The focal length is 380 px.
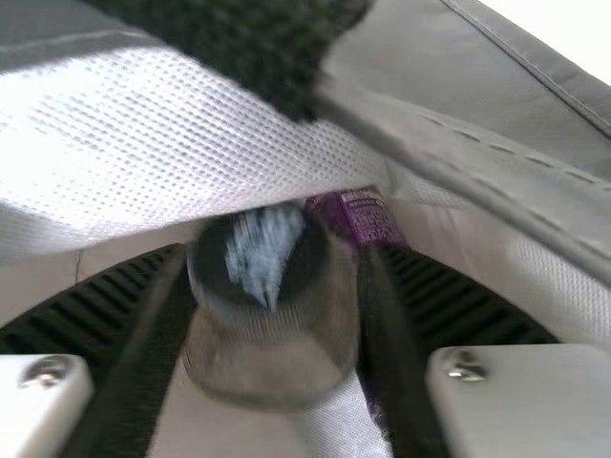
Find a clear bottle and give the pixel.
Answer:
(272, 334)

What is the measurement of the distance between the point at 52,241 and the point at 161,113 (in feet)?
0.107

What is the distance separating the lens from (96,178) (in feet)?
0.217

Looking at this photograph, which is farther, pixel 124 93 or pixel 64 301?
pixel 64 301

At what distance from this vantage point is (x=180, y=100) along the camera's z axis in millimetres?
64

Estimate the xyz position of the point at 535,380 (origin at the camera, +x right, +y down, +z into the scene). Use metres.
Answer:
(0.037, 0.025, 0.061)

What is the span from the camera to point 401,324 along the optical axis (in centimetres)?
7.9

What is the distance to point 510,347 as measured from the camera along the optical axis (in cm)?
6.7

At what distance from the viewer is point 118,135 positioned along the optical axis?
0.210 ft

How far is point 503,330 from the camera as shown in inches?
2.98

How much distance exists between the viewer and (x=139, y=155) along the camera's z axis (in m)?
0.066

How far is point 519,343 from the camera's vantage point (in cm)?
7.2

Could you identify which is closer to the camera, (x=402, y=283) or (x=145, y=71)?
(x=145, y=71)

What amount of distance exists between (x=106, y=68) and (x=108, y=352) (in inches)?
2.02

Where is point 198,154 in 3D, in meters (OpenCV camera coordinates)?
(-0.020, -0.014, 0.068)

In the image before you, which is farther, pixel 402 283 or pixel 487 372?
pixel 402 283

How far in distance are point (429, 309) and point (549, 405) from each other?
0.030 metres
